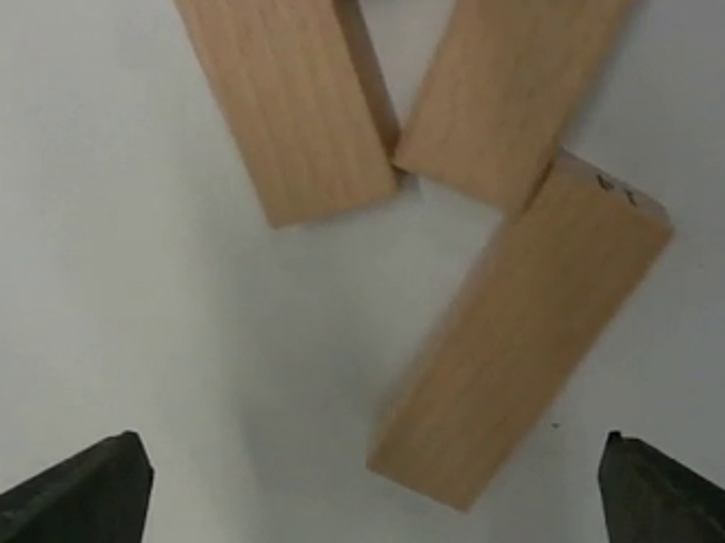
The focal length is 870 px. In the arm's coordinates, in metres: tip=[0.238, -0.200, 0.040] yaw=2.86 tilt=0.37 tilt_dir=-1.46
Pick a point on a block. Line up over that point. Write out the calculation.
Block: at (566, 262)
Where the gripper would land: (403, 351)
Error right in the image ~ 0.032 m
Error up in the image ~ 0.028 m
Image right, in the arm's axes = (cos(yaw), sin(yaw)) = (cos(2.86), sin(2.86)) = (-0.961, 0.278)
Image up, in the arm's axes = (-sin(yaw), cos(yaw)) = (-0.278, -0.961)
Move = error right * image right + error up * image up = 0.032 * (-0.961, 0.278) + 0.028 * (-0.278, -0.961) = (-0.039, -0.018) m
Goal = tip + move = (0.238, -0.200) + (-0.039, -0.018) = (0.199, -0.218) m
Distance to move = sqrt((-0.039)**2 + (-0.018)**2) = 0.043 m
Lined up already (within 0.02 m)? 0.043 >= 0.02, so no
